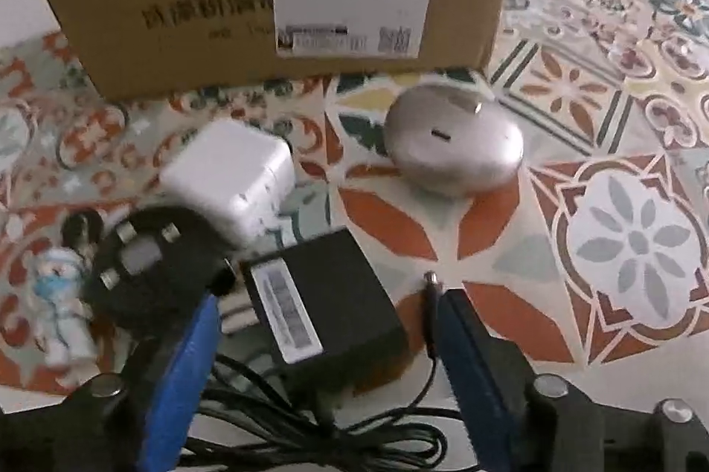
**Find the distance between the black power adapter at (332, 319) and the camera. [cm] Digits only.**
13.4

**Do you know how wide the black power adapter at (332, 319) is? [cm] Digits only.**
3.7

